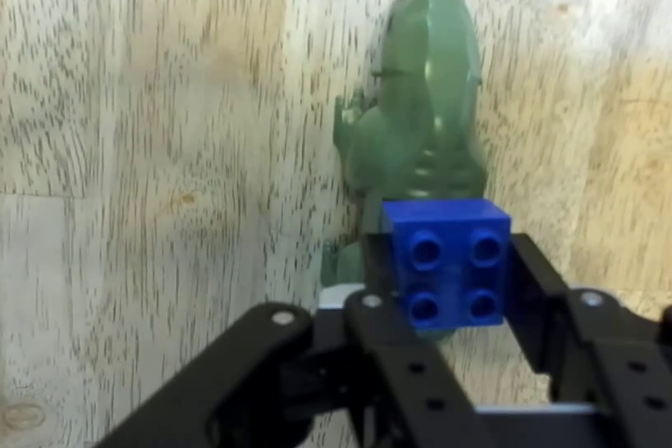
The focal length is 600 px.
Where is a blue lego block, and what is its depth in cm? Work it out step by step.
Pixel: (450, 234)
Edge pixels: (446, 200), (447, 328)
Size in the image = sqrt((447 - 446)^2 + (328 - 200)^2) = 128 px
Real size ≈ 3.5 cm
Depth = focal length * real size / size in the image = 600 * 3.5 / 128 = 16.4 cm
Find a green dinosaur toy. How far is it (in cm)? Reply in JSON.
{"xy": [406, 141], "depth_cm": 18.0}
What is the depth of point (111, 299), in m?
0.23
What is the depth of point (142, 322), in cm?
23.2
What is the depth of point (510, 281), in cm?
15.9
